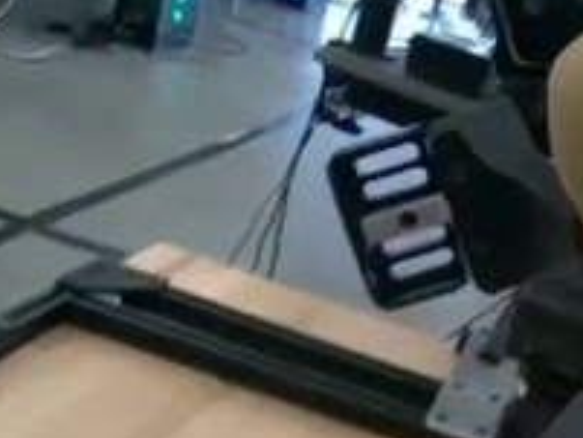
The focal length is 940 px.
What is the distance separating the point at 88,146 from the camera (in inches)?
146.38

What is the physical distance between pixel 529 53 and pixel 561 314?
362 millimetres

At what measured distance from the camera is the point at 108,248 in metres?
2.94

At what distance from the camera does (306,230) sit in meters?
3.34

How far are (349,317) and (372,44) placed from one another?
0.53 m

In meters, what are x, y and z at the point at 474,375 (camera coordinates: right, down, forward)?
(0.145, 0.126, 0.745)

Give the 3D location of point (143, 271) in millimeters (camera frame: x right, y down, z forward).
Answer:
(-118, 45, 855)

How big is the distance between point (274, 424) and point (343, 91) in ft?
2.15

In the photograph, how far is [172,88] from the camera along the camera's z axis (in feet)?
15.32

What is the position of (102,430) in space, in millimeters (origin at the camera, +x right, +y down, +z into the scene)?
(-113, 134, 641)

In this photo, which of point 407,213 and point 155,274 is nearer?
point 407,213

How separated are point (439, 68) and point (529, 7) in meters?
0.87

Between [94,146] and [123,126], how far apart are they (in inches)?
11.85

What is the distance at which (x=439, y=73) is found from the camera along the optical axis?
3.816ft

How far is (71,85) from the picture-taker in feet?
14.30

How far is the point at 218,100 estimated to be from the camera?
4.64 m

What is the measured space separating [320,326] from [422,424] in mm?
161

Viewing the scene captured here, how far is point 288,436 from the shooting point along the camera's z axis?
665 mm

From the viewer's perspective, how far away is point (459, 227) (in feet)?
0.98
